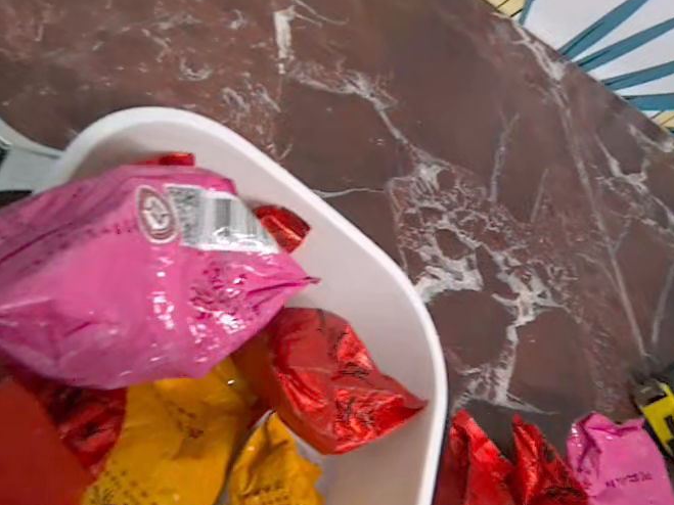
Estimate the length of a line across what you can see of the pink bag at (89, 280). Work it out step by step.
Actual size ≈ 5.3 cm
Edges: (53, 187), (131, 385)
Size in the image = √((131 − 53)² + (385 − 187)²) = 213 px
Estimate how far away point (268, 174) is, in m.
0.263
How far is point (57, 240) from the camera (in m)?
0.158
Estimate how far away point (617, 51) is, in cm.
67.2
